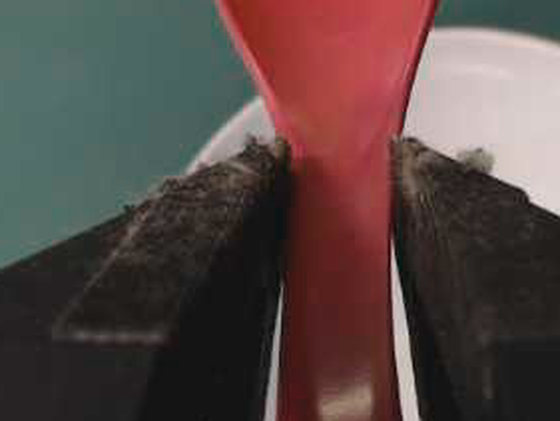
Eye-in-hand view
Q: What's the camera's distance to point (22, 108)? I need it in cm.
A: 45.7 centimetres.
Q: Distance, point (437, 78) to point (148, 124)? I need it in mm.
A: 118 millimetres.
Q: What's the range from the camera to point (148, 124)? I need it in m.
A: 0.442 metres.
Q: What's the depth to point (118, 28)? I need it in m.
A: 0.462 metres.
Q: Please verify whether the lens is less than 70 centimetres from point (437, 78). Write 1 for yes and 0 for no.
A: 1
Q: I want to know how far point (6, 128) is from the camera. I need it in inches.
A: 17.9 inches.
